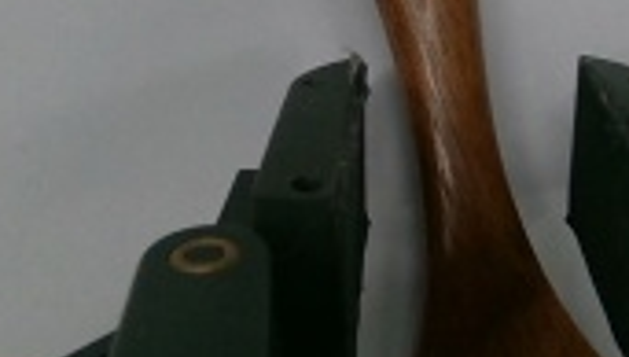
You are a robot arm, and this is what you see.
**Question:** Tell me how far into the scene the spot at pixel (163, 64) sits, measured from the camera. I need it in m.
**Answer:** 0.122 meters

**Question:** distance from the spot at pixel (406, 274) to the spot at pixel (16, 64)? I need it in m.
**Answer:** 0.066 meters

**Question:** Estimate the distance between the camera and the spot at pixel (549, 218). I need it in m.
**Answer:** 0.100 meters

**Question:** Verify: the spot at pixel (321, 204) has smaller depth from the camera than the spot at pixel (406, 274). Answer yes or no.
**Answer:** Yes

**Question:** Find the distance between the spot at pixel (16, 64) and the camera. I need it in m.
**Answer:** 0.124 meters

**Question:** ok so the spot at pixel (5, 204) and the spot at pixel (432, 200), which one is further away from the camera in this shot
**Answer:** The spot at pixel (5, 204)

